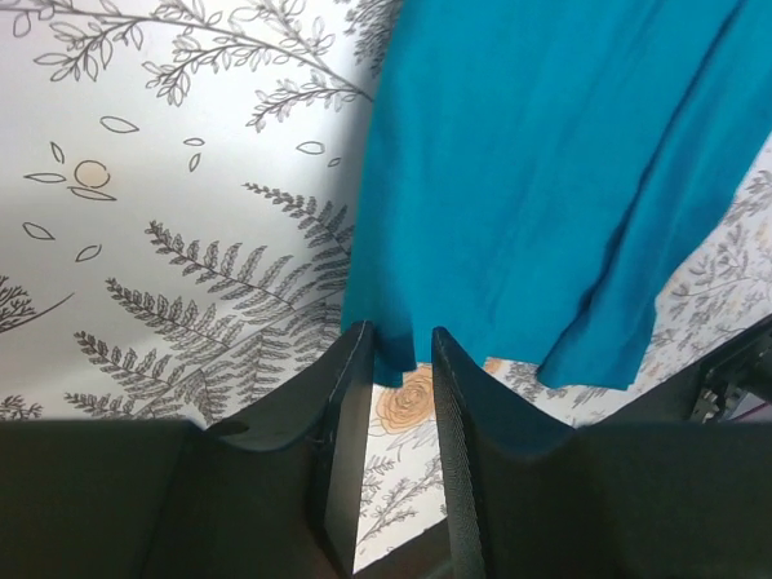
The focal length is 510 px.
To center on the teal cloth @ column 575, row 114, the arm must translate right.
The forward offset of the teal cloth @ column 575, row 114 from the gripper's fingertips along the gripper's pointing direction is 3.8 inches.
